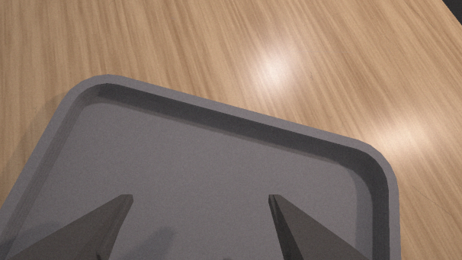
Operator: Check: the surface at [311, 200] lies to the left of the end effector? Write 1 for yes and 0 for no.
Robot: 0
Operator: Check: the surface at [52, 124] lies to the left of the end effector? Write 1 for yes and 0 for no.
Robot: 1
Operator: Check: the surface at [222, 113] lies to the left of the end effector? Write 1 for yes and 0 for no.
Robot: 0
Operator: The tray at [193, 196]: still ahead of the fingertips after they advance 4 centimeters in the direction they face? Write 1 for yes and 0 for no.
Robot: 0
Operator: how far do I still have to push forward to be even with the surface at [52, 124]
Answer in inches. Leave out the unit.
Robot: 1.6
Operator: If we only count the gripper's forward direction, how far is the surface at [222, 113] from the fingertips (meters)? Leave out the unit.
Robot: 0.058
